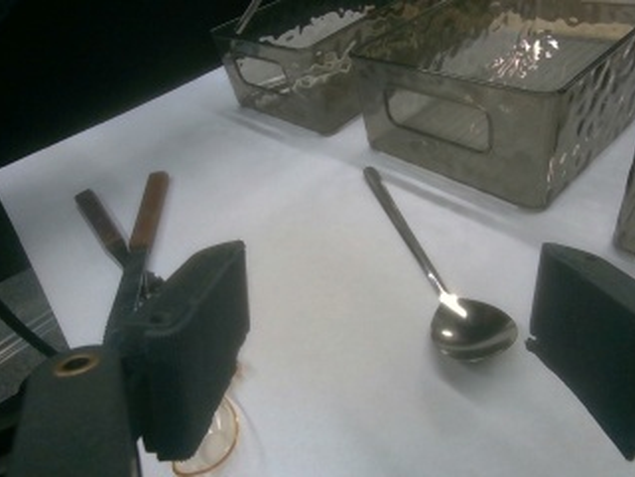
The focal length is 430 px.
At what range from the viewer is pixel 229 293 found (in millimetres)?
88

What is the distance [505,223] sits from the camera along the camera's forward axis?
24.9 cm

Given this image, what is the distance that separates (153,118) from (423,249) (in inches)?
14.50

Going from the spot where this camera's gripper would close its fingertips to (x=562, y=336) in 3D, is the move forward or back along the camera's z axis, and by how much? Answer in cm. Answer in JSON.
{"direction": "back", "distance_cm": 2.5}

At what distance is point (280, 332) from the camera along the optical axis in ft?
0.761

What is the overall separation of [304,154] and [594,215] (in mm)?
219

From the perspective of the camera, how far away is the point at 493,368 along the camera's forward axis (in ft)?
0.615

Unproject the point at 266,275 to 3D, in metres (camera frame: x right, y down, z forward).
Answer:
(-0.030, 0.022, 0.267)

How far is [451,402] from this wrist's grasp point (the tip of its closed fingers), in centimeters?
10.3

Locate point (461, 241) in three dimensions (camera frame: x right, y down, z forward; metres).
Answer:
(0.085, 0.002, 0.248)

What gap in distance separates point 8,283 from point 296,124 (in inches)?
55.72

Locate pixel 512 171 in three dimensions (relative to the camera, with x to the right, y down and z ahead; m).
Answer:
(0.114, -0.039, 0.242)

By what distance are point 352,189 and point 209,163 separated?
0.478 ft

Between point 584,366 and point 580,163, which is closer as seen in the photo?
point 584,366

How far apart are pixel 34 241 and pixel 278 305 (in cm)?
23.3

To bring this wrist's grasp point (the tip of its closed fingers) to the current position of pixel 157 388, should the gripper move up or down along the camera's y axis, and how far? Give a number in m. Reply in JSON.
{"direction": "down", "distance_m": 0.017}

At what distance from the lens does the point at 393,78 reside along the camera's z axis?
0.274 meters

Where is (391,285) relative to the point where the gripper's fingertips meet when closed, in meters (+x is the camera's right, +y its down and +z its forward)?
(0.024, 0.019, 0.126)

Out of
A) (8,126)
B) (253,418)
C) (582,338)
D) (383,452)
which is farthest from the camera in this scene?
(8,126)

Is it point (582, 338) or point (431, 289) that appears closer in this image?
point (582, 338)

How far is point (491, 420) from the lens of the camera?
17.2 centimetres

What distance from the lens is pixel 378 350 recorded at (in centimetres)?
20.9

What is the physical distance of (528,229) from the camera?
0.242m

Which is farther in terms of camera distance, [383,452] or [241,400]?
[241,400]

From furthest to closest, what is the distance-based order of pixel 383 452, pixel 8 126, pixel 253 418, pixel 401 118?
pixel 8 126 > pixel 401 118 > pixel 253 418 > pixel 383 452

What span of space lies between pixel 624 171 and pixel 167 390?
29.3cm

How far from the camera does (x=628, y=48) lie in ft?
0.749
